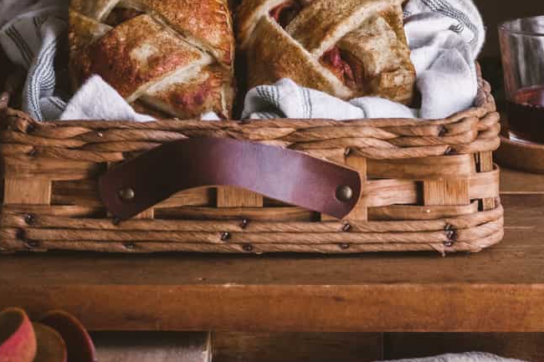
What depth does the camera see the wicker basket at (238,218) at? 956mm
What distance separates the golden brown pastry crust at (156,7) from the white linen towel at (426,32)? 177mm
